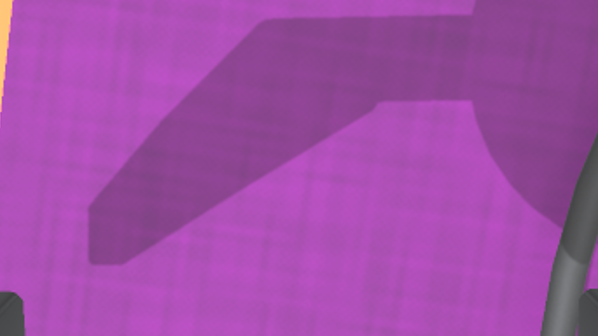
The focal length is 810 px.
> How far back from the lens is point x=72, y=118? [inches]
6.0 in.
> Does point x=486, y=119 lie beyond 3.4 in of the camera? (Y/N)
Y.
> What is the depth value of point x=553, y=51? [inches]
6.0 in.
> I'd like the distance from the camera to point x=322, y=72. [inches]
6.0 in.
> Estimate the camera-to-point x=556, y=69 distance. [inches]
6.0 in.
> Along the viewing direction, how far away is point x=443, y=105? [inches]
6.1 in.
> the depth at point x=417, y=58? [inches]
6.0 in.
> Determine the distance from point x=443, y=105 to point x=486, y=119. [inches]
0.3 in.
